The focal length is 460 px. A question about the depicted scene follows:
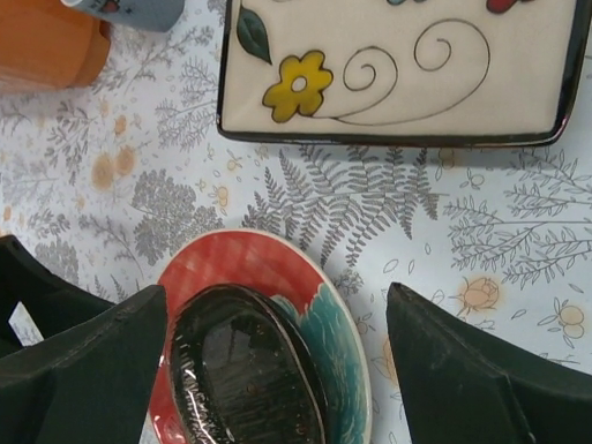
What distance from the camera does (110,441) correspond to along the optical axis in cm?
9.8

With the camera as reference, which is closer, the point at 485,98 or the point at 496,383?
the point at 496,383

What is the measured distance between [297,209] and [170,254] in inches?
5.66

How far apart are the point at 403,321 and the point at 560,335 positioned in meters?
0.151

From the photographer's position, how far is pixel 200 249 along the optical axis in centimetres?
35.0

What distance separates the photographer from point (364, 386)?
0.865 ft

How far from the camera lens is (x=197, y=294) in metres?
0.309

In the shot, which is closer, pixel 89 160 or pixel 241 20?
pixel 241 20

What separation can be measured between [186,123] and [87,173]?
0.537 ft

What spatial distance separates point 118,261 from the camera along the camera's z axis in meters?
0.454

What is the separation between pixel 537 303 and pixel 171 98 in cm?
33.7

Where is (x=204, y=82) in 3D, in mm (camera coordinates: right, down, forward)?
(-79, -120, 391)

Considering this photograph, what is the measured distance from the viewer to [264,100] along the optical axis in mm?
297

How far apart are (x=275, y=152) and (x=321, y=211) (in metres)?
0.062

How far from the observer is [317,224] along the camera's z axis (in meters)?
0.320

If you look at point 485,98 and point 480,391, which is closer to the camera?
point 480,391

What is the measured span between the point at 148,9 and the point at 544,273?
360 millimetres

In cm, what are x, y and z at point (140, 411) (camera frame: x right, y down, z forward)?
(-4.2, 5.1, 11.9)

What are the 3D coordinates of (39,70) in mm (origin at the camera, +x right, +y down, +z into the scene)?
(-252, -149, 439)

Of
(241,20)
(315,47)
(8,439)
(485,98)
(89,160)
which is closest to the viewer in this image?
(8,439)

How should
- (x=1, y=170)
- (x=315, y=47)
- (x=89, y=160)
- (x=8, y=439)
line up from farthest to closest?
(x=1, y=170), (x=89, y=160), (x=315, y=47), (x=8, y=439)

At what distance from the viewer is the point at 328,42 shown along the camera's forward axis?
0.905 ft

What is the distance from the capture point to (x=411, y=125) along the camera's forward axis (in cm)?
23.6
